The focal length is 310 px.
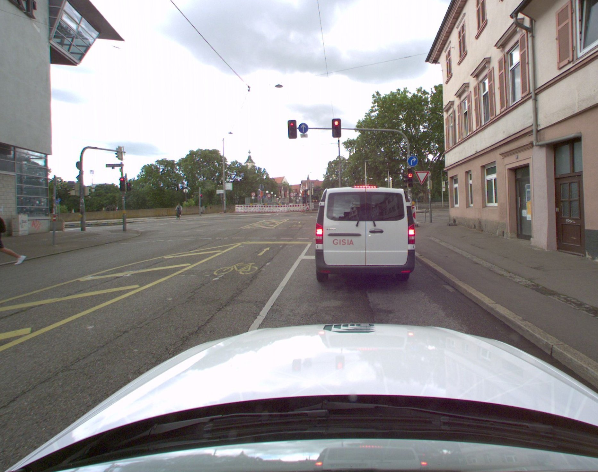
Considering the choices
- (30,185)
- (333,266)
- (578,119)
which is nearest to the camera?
(333,266)

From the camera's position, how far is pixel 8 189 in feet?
61.7

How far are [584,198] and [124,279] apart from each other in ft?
35.1

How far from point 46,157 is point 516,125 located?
2593 centimetres

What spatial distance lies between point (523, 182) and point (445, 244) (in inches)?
150

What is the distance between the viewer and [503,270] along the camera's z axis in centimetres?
637

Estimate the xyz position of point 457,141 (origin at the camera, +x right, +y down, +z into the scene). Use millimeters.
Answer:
(8631, -5025, 15379)

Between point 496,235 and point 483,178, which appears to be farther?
point 483,178

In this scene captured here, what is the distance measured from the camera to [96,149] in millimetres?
25008

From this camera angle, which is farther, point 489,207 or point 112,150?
point 112,150

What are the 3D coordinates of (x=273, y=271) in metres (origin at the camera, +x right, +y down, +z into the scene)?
(-0.51, 0.78, 7.39)

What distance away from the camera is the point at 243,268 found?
7851mm

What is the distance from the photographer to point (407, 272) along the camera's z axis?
5347 mm

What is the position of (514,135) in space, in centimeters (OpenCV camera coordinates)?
(729, -332, 928)

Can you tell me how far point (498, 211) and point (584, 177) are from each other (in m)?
4.78

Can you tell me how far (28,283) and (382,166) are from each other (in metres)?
37.5

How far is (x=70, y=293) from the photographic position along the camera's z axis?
6.40 meters

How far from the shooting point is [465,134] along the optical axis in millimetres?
14472

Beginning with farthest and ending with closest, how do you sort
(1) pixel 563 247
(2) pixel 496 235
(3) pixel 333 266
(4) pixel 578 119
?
(2) pixel 496 235
(1) pixel 563 247
(4) pixel 578 119
(3) pixel 333 266

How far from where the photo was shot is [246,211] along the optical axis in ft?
156

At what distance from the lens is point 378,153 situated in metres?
49.1

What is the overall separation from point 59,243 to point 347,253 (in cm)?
1513

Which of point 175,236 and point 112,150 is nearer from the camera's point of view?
point 175,236
